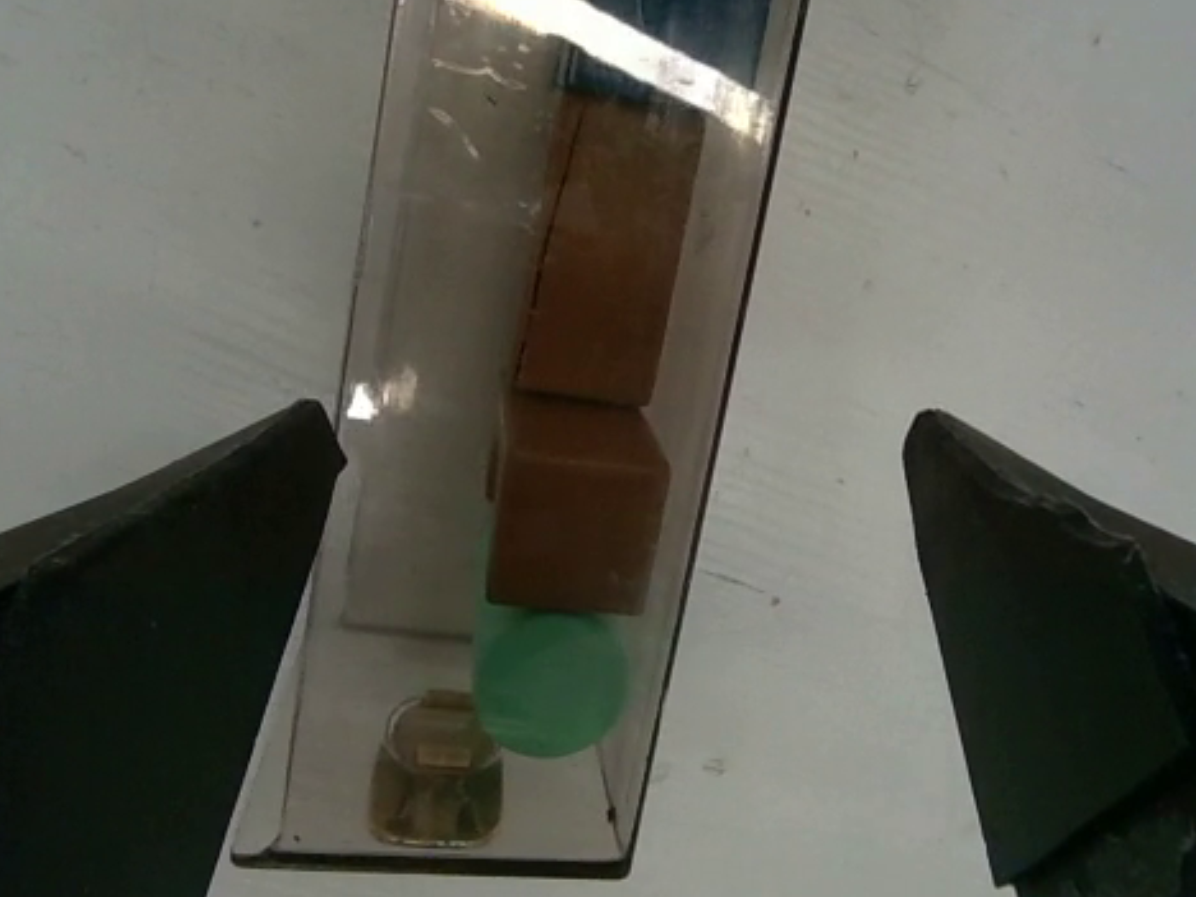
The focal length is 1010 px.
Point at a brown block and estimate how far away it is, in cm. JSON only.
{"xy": [583, 474], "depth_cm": 17.5}
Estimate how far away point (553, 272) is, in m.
0.193
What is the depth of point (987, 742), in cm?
11.7
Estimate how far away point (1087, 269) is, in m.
0.251
